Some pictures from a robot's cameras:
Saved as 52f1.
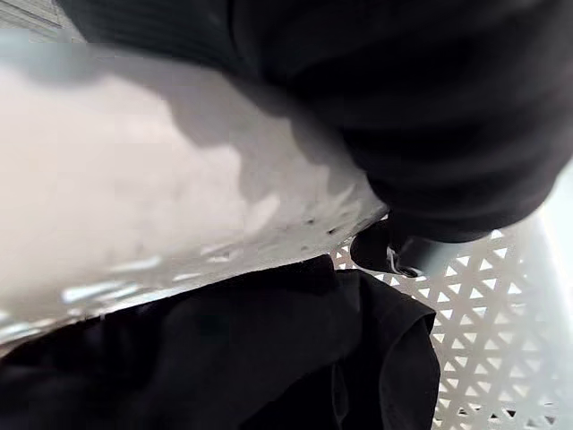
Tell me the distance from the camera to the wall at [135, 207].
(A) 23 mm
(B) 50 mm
(B)
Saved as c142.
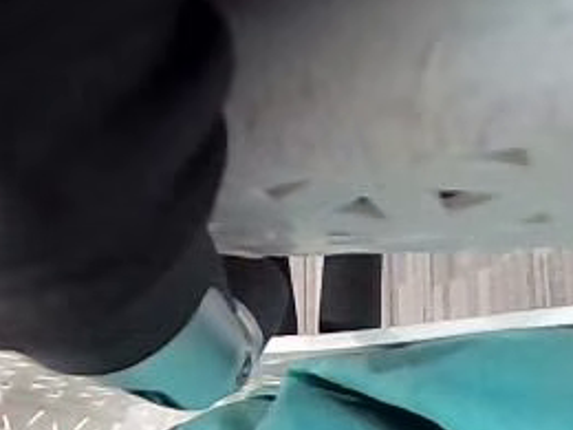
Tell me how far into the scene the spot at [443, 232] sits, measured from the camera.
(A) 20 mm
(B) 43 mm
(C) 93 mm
(C)
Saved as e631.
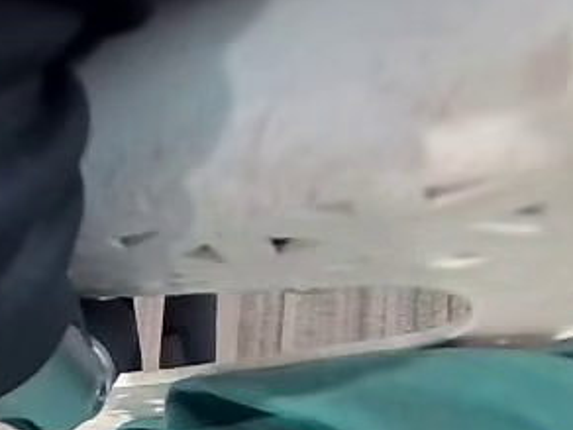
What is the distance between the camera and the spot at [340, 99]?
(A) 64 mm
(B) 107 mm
(A)
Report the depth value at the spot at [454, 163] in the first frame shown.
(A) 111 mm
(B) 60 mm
(B)
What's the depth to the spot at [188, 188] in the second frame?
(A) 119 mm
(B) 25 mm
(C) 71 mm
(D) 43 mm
(C)
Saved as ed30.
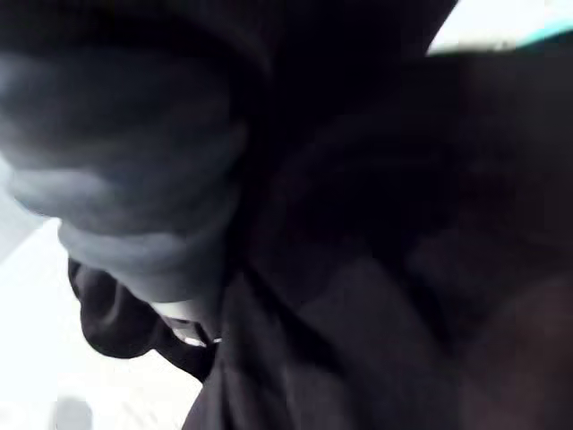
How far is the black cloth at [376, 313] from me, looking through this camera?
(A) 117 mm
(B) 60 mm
(B)
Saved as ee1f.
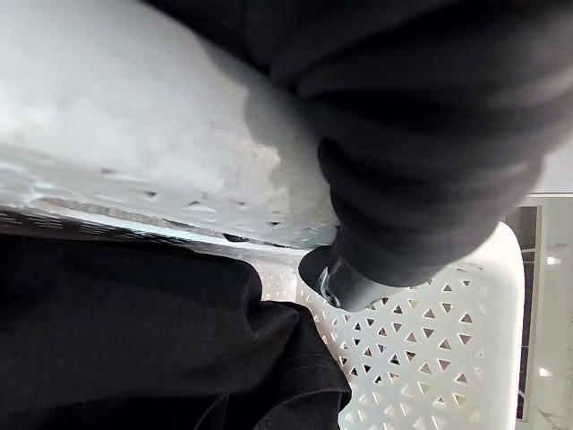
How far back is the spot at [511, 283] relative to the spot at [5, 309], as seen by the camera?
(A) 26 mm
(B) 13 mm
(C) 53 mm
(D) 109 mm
(C)
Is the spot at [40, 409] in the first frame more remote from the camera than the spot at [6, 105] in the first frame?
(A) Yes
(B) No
(A)
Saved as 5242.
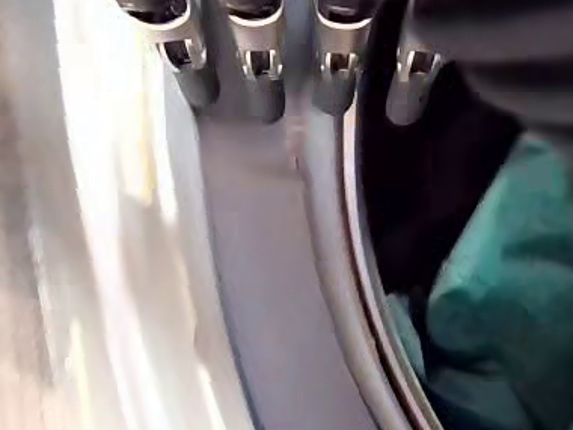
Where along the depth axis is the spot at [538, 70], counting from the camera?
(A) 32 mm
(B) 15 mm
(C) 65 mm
(C)
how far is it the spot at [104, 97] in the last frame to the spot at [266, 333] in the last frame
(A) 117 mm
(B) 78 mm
(B)
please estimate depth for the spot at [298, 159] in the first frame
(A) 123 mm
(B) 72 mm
(B)
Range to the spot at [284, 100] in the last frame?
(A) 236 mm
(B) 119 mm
(B)
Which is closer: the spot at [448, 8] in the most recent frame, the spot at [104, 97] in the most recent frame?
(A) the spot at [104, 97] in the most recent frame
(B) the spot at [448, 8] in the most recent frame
(B)
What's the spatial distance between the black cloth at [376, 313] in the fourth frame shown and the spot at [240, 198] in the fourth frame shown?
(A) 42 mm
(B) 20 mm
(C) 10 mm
(A)
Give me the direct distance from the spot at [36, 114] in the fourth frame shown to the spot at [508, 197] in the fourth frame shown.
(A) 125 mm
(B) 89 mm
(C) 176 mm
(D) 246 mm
(B)
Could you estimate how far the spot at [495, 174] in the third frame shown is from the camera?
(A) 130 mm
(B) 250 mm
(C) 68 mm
(C)
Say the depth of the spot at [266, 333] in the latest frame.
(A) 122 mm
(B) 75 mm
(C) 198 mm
(A)
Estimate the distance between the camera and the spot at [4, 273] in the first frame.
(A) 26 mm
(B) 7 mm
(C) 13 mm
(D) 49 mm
(D)
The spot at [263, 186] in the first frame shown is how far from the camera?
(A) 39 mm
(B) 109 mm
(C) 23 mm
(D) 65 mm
(D)
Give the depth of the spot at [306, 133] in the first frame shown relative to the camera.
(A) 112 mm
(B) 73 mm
(B)
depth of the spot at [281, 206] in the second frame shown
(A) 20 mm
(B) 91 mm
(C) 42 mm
(B)
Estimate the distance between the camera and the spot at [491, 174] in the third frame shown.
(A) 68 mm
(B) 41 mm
(A)
